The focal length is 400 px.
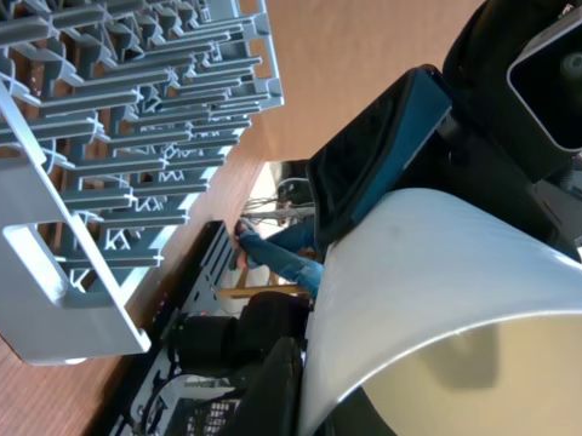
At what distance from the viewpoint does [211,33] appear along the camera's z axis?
524 mm

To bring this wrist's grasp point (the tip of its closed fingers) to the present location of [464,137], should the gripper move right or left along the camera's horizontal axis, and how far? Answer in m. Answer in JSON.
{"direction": "right", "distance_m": 0.068}

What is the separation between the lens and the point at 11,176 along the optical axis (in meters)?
0.194

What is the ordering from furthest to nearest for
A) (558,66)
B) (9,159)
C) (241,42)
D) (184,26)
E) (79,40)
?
(241,42) → (184,26) → (79,40) → (9,159) → (558,66)

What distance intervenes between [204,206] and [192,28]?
0.789ft

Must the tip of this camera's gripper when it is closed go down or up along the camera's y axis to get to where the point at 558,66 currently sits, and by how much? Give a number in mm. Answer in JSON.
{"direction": "up", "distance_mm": 88}

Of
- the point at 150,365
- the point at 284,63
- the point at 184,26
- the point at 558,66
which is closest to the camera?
the point at 558,66

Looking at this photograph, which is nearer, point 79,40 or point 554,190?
point 554,190

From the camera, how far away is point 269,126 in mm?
860

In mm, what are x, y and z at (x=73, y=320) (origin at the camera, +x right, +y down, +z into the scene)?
(-137, 65, 250)

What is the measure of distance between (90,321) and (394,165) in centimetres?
21.4

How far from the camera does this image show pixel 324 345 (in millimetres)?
77

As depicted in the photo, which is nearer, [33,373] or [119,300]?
[119,300]

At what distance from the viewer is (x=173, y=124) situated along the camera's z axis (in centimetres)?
45.0

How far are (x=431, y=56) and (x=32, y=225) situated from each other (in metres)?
0.711

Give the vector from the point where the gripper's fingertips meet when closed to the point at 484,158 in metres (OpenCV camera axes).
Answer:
(0.076, -0.058, 0.059)

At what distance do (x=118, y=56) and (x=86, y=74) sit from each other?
5.2 cm

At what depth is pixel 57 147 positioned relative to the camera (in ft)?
1.048

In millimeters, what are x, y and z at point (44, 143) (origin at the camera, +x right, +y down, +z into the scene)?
(-190, -57, 306)

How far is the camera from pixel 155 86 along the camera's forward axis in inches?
17.63

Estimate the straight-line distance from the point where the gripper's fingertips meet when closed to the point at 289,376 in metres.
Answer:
0.024

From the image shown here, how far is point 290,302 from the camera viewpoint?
0.401 metres

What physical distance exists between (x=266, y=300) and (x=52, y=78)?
0.875 feet

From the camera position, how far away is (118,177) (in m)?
0.359

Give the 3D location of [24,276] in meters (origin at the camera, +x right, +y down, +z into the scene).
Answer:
(-0.156, 0.035, 0.233)

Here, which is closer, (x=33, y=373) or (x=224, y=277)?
(x=33, y=373)

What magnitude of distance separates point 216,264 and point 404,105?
1.528 feet
